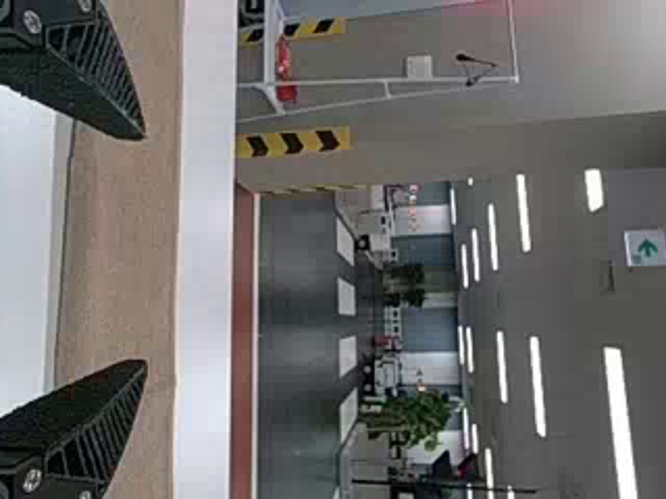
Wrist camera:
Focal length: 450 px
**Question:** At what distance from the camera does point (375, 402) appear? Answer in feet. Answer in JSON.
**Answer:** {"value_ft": 30.1}

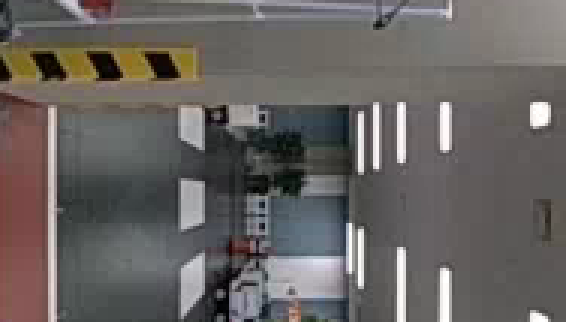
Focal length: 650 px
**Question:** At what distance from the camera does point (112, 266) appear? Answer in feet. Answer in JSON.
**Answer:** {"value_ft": 13.6}

